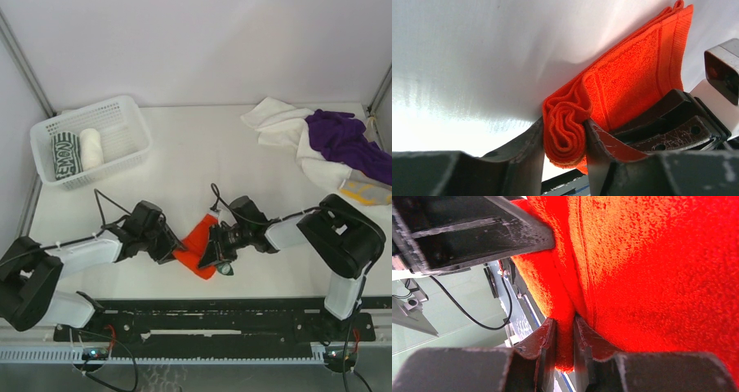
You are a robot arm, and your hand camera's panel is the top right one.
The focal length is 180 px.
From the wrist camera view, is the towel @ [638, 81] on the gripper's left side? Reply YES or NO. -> NO
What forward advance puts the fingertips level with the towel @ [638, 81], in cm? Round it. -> roughly 4 centimeters
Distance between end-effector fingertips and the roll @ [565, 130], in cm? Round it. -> roughly 3 centimeters
